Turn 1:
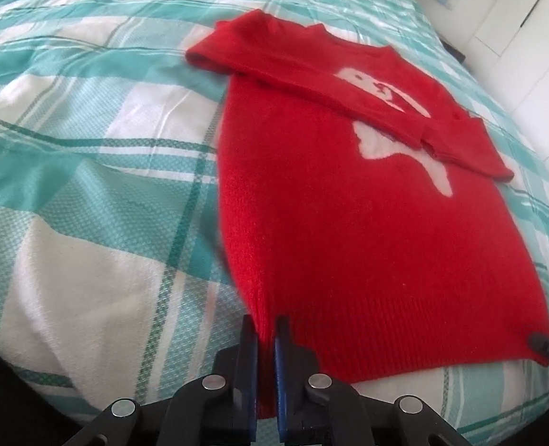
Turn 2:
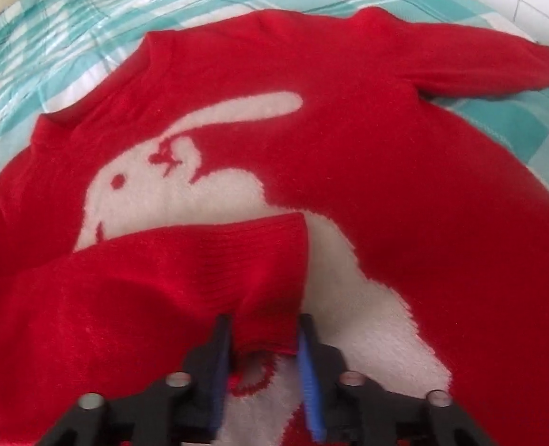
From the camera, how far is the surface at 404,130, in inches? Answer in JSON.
{"answer_in": 5.7}
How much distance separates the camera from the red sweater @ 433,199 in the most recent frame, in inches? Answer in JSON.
{"answer_in": 4.7}
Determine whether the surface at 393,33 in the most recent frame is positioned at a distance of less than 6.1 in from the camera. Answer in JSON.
{"answer": false}
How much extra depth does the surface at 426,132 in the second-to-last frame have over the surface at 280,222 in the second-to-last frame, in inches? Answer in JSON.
{"answer_in": 4.9}
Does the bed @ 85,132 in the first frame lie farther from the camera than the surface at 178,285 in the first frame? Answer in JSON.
{"answer": true}
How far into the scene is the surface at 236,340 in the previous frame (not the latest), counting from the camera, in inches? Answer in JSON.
{"answer_in": 4.7}
